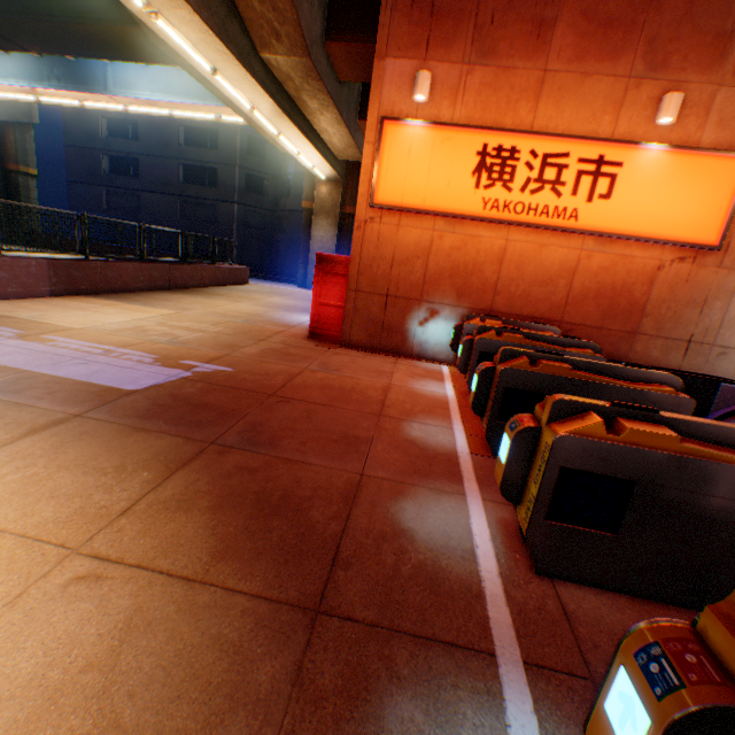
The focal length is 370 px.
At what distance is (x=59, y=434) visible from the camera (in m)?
3.42

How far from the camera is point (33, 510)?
2.49 metres

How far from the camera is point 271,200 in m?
34.3

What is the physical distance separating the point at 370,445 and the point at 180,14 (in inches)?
369

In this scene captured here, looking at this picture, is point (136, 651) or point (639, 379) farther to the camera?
point (639, 379)

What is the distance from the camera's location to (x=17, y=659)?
5.39ft

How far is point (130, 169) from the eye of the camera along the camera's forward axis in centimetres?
3400

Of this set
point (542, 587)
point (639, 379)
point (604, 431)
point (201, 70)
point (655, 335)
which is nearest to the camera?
point (604, 431)

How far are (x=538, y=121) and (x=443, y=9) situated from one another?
2689 mm

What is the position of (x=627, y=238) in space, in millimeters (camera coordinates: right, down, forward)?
(5054, -2510, 7141)

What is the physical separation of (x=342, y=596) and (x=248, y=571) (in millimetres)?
600

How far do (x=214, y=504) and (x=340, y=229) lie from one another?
20.6 meters

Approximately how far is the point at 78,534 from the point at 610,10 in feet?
34.3

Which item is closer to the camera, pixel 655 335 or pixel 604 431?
pixel 604 431

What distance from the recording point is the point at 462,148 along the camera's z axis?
23.6ft

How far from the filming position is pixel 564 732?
1666 millimetres

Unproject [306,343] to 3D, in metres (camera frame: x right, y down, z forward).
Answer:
(-1.40, -0.54, 8.38)

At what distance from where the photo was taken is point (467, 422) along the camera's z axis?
512 cm

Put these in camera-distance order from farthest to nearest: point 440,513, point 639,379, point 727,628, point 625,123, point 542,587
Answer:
point 625,123 → point 639,379 → point 440,513 → point 542,587 → point 727,628

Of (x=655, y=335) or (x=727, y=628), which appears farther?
(x=655, y=335)

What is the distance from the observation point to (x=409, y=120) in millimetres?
7203

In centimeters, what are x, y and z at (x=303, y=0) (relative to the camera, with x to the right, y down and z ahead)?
(-149, -856, 858)

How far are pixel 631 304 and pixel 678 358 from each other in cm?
155
